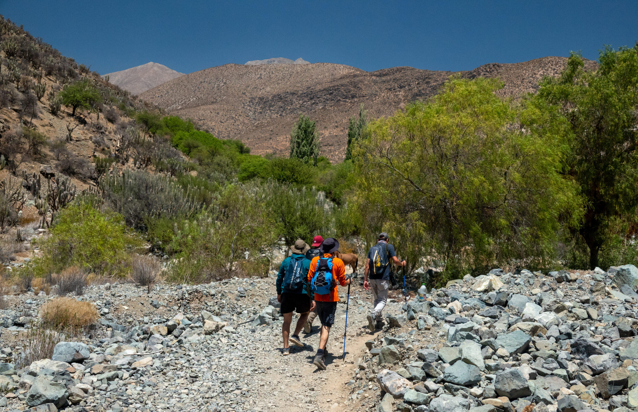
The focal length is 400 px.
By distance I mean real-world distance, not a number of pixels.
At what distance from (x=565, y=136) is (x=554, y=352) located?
1147cm

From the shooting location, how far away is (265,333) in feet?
26.1

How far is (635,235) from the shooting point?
20469mm

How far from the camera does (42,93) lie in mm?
26609

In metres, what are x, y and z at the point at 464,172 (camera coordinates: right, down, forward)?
(4.16, -0.97, 11.41)

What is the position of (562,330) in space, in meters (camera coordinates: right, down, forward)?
(3.17, 1.62, 5.19)

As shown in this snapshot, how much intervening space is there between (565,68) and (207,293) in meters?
15.6

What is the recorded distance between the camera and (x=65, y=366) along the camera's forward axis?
519 centimetres

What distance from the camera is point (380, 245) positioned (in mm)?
7578

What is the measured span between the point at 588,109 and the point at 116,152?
26.5 metres

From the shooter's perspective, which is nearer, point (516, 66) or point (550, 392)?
point (550, 392)

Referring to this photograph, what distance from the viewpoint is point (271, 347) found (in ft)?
23.9

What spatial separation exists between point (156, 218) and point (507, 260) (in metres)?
14.8

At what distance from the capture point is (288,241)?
1809 centimetres

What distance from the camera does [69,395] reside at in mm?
4590

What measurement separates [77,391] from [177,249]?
1042 centimetres

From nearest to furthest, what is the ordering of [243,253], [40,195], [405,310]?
[405,310] < [243,253] < [40,195]

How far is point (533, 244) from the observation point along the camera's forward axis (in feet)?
38.6

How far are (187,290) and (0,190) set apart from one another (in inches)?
567

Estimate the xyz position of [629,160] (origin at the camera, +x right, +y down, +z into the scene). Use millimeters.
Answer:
(10701, -1564, 13766)

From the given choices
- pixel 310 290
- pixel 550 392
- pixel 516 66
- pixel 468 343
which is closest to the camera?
pixel 550 392

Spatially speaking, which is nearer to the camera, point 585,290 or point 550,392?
point 550,392

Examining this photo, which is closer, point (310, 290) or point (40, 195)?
point (310, 290)
